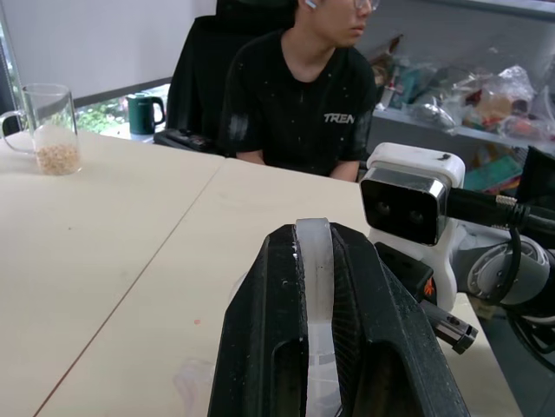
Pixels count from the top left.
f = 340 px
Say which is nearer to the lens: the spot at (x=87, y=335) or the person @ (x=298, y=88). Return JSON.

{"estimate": "spot at (x=87, y=335)"}

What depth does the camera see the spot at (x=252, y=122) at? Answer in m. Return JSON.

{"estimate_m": 0.92}

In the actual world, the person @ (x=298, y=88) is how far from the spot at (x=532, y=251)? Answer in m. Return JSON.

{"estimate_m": 0.74}

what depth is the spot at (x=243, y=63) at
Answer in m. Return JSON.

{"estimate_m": 0.88}

